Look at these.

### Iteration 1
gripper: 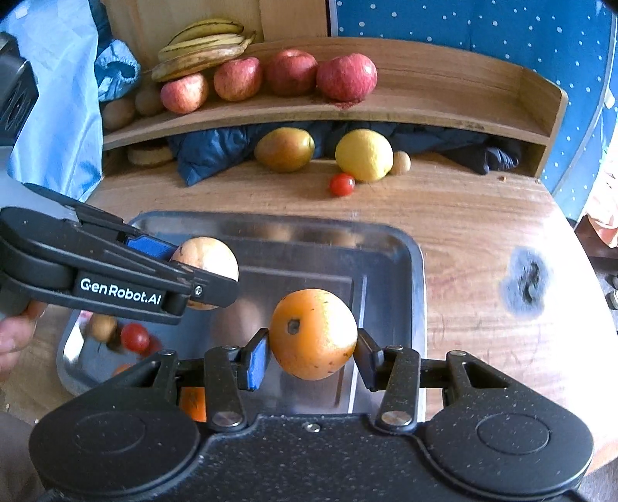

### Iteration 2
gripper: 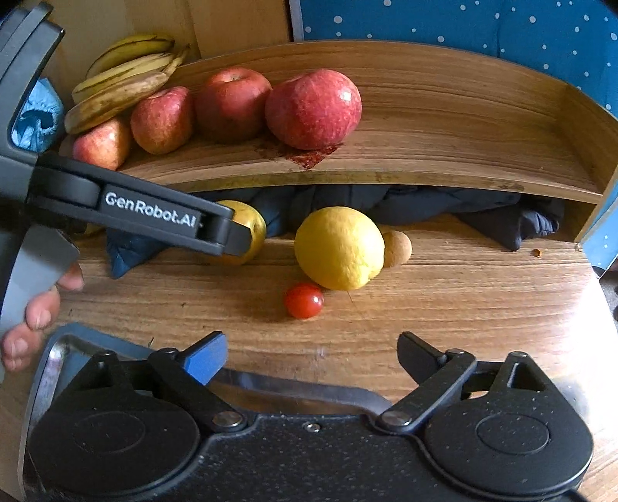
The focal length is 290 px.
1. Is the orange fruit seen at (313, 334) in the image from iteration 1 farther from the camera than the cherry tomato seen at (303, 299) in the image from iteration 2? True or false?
False.
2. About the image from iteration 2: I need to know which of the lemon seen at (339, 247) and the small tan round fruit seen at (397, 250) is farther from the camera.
The small tan round fruit.
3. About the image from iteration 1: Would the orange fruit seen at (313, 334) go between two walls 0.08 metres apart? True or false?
True.
